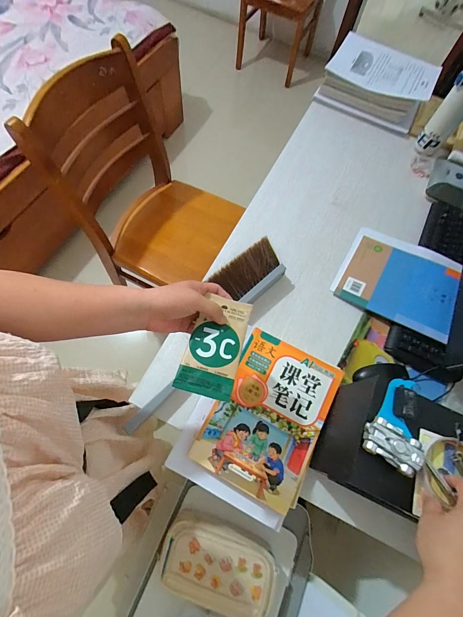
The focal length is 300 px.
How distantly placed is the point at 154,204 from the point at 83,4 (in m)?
1.329

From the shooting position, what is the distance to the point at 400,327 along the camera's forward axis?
630 millimetres

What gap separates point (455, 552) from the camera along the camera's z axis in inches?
10.81

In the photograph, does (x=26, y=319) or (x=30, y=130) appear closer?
(x=26, y=319)

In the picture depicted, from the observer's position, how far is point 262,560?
0.556 metres

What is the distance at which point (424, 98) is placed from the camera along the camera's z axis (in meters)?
0.806

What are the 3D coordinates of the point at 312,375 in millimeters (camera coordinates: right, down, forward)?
(152, 124, 553)

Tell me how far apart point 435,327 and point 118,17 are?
2.063m

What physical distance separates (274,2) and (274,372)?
2.140m

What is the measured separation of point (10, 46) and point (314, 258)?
74.62 inches

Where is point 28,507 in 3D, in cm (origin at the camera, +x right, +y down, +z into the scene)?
(-14.6, 14.4, 21.4)

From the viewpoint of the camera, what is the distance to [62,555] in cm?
21.8

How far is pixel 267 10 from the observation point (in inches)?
68.37

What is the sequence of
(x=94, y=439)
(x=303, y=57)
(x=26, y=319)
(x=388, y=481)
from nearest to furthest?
(x=26, y=319)
(x=94, y=439)
(x=388, y=481)
(x=303, y=57)

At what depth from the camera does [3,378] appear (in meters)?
0.242

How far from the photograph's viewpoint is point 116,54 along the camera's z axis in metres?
0.823

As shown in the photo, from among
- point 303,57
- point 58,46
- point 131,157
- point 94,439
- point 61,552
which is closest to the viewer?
point 61,552

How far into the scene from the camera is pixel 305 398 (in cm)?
54.0

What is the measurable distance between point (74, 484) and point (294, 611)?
0.588 metres

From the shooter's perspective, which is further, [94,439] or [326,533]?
[326,533]

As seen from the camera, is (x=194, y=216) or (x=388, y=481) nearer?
(x=388, y=481)

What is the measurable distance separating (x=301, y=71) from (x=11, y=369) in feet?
8.191

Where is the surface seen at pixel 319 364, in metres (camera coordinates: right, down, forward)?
(0.166, 0.106, 0.560)
